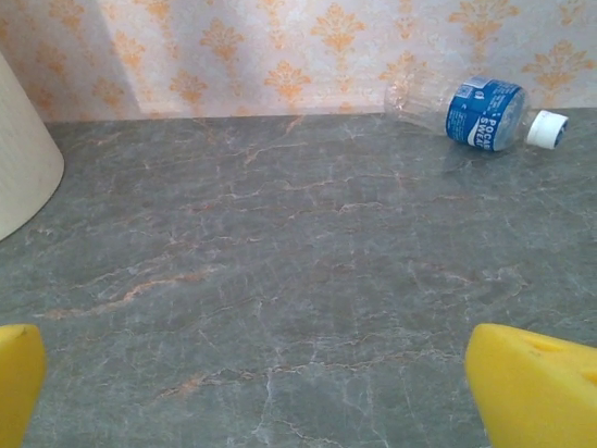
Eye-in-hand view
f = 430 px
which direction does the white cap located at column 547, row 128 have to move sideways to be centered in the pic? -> Left.
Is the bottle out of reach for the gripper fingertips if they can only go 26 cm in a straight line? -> Yep.
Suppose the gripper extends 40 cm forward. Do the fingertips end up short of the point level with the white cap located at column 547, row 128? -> Nope.
